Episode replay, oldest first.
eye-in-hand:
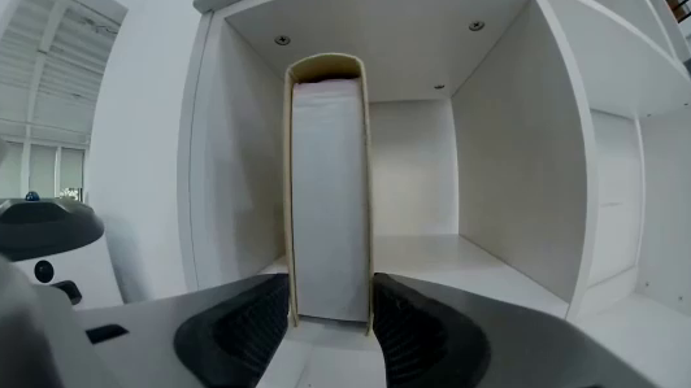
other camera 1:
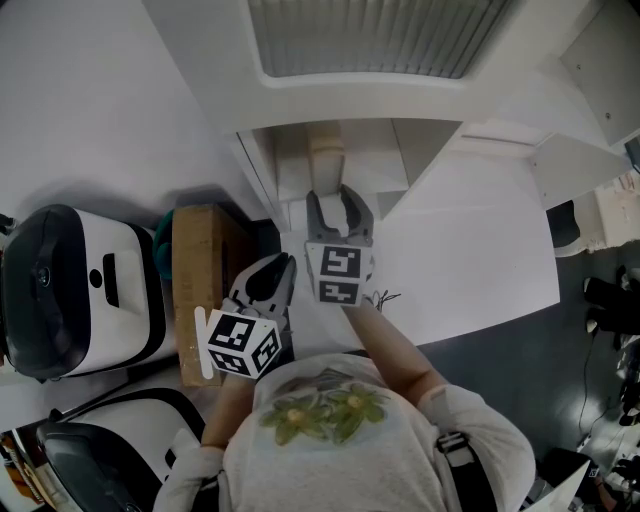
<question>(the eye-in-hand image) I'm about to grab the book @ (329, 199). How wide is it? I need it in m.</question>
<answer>0.046</answer>
